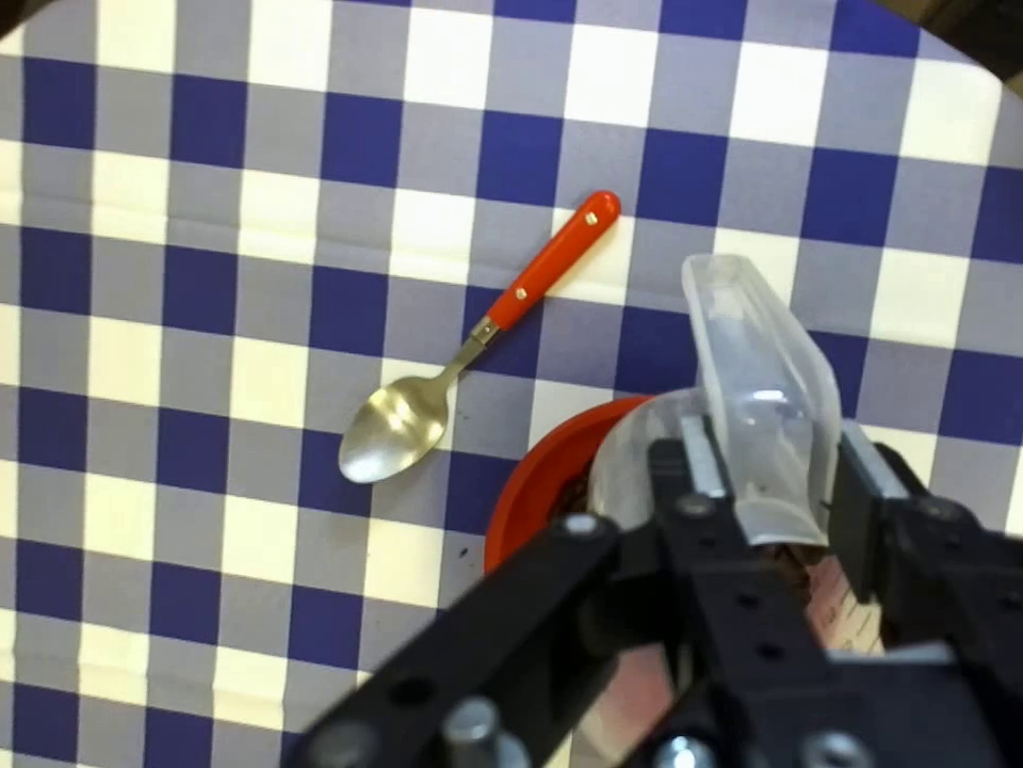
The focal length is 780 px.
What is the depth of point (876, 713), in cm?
8.8
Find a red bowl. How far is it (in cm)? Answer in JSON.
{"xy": [562, 454], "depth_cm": 37.6}
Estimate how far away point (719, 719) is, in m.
0.088
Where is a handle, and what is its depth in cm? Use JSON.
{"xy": [600, 209], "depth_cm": 39.1}
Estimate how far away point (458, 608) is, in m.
0.104
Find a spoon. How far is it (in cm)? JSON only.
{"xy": [395, 430], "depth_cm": 40.4}
